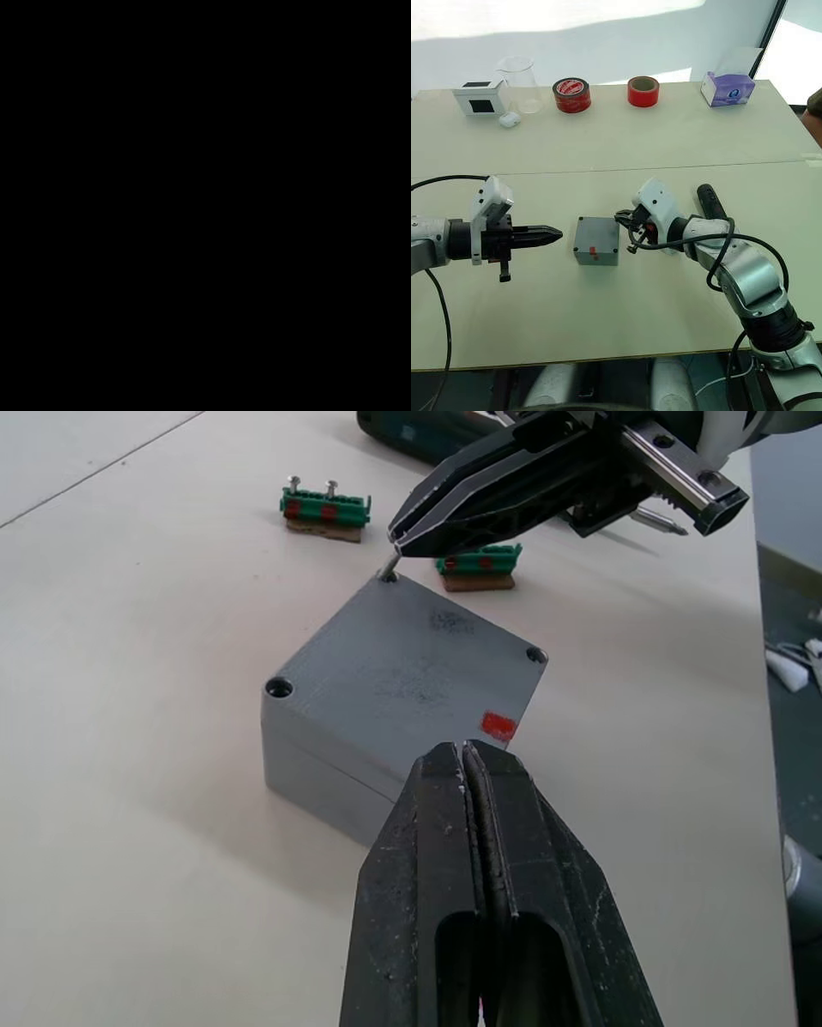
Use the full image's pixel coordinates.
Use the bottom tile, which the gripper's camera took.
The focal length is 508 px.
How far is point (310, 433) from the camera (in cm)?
32.4
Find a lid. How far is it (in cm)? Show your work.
Pixel: (411, 662)
Edges: (314, 635), (503, 746)
Size in pixels = sqrt((503 - 314)^2 + (746 - 635)^2) = 219 px
Physical size: about 6.8 cm
Depth = focal length * physical size / size in pixels = 508 * 6.8 / 219 = 15.8 cm
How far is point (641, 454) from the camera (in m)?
0.150
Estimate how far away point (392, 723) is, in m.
0.147
